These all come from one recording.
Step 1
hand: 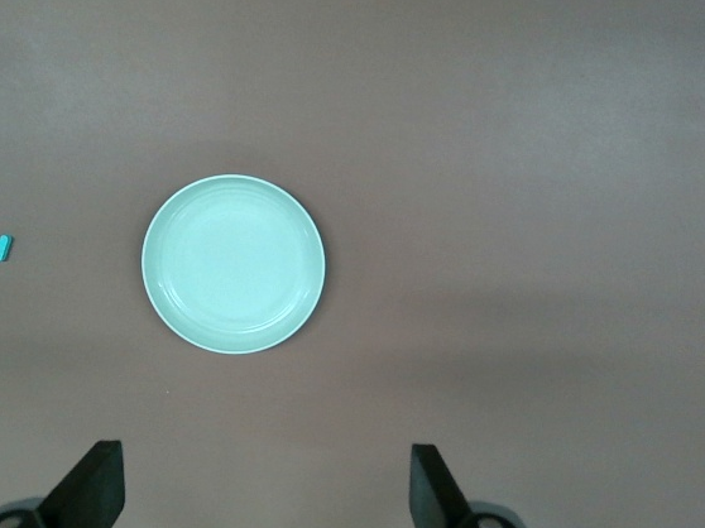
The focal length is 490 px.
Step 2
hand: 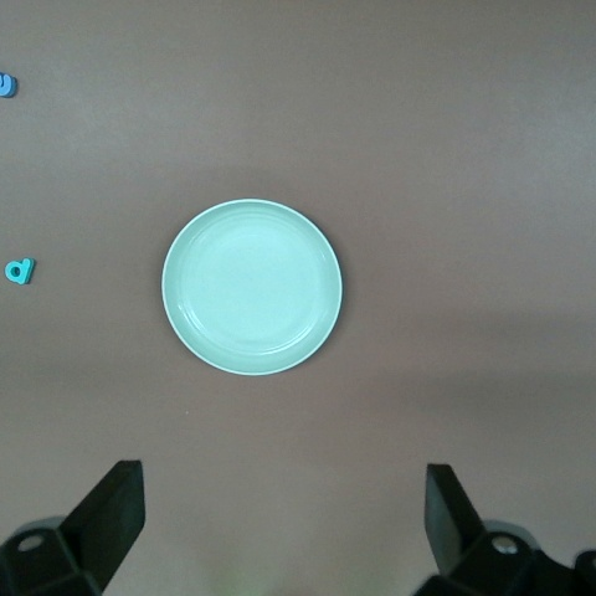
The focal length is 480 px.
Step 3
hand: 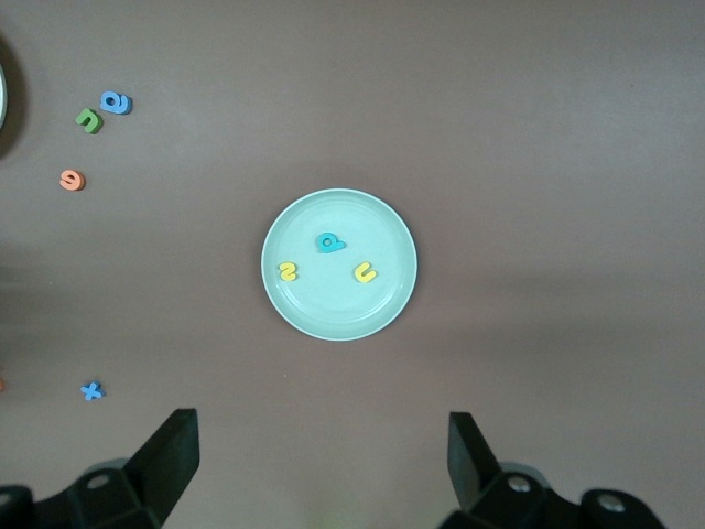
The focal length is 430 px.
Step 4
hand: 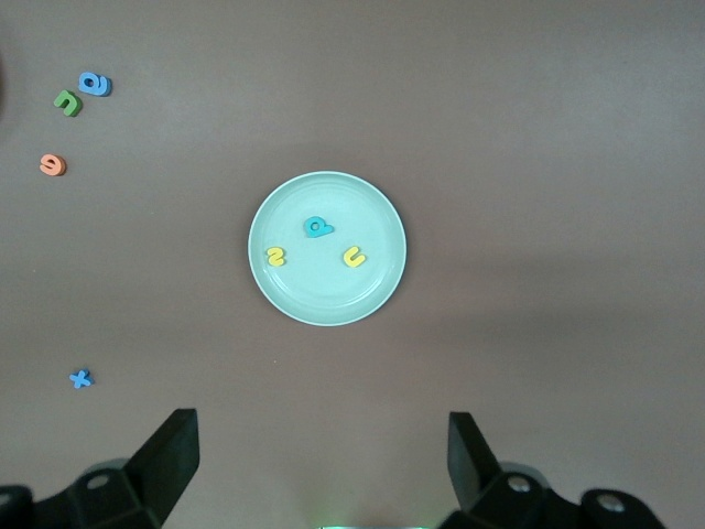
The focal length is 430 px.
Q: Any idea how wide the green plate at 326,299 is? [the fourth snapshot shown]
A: around 20.1 centimeters
